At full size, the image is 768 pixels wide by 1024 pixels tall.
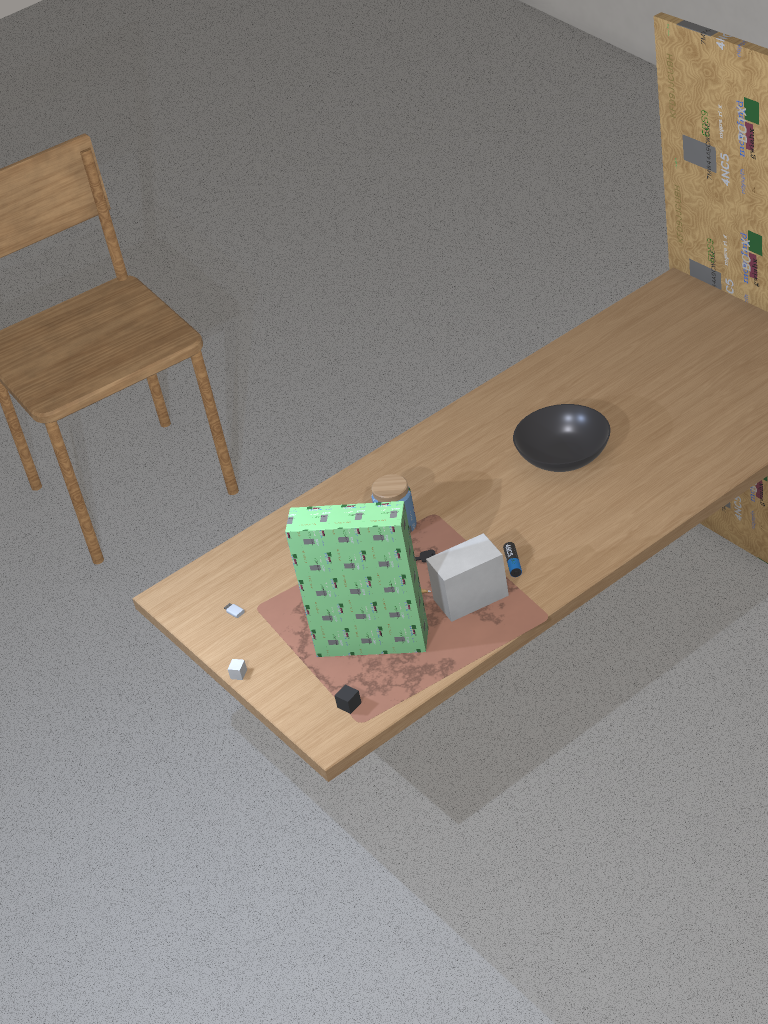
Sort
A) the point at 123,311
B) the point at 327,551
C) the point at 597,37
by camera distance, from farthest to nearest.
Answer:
the point at 597,37, the point at 123,311, the point at 327,551

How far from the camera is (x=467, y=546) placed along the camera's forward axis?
2.970 metres

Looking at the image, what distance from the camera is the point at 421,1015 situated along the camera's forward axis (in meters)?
3.200

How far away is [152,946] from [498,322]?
6.893 feet

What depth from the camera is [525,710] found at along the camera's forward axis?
12.233 ft

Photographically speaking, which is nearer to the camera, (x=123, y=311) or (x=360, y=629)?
(x=360, y=629)

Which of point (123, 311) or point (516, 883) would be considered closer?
point (516, 883)

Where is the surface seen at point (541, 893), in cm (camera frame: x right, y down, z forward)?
(29.7, 72.0, 336.4)

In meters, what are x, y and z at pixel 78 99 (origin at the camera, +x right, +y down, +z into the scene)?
(-1.081, -1.460, 6.307)

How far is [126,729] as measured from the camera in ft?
12.693

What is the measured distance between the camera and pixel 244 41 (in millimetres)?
6461

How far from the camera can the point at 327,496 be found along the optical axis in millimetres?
3283

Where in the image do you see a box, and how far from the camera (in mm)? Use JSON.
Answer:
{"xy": [467, 577], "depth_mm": 2935}

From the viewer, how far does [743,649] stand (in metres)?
3.765

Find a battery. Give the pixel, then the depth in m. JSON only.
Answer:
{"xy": [512, 559], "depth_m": 3.040}

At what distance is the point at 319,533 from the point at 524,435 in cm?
63.8

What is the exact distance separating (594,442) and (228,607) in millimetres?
738

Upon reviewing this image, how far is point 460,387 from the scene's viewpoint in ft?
15.211

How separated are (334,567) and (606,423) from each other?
682 millimetres
